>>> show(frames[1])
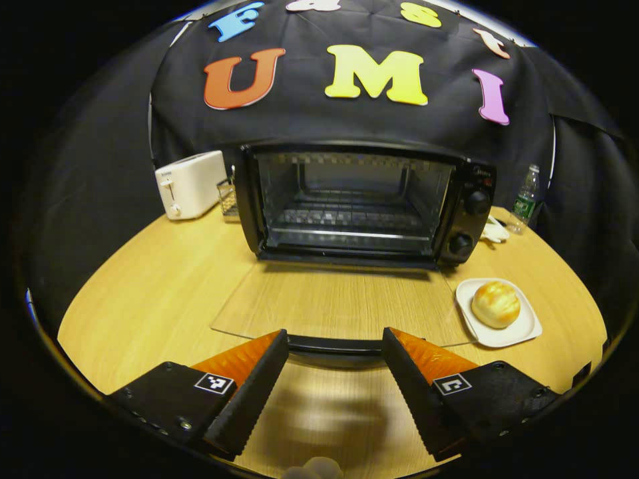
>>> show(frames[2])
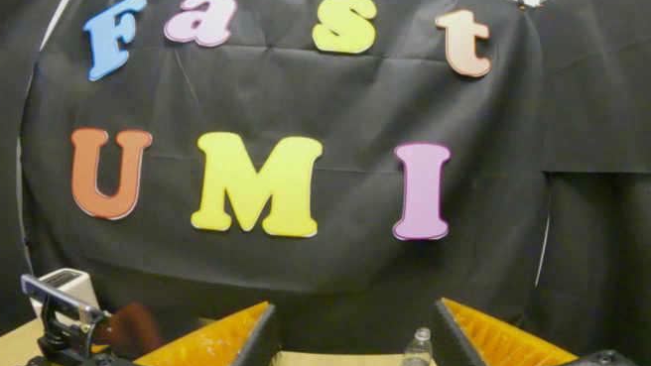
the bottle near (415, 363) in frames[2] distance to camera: 20.7 in.
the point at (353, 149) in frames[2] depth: 33.7 in.
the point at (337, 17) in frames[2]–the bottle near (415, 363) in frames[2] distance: 42.6 in.
